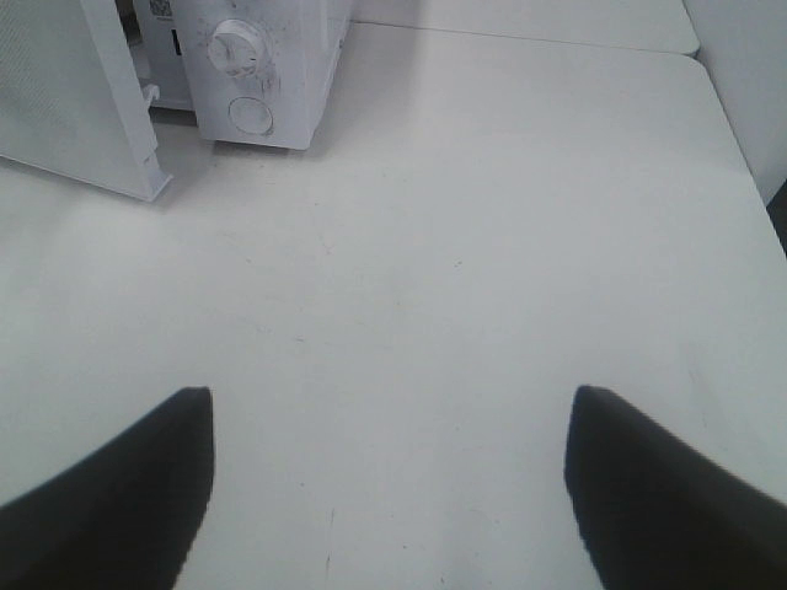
### In a left-right flipped copy of this image, is the round button at pixel <250, 113> to the left or right of the gripper?
right

### To get rid of the round button at pixel <250, 113> with a single half-width crop, which side should I cut away, left or right?
left

